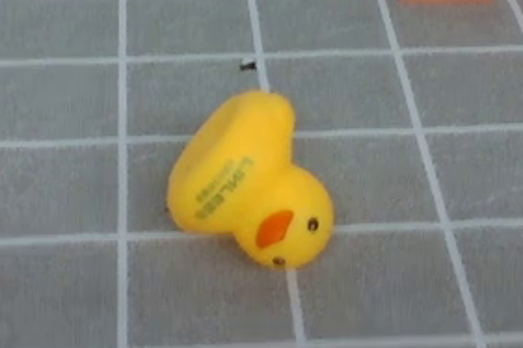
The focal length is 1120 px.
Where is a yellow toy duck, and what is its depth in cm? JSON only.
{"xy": [250, 183], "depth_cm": 32.4}
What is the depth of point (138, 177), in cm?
36.3
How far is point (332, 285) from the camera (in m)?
0.331
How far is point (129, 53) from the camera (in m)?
0.410
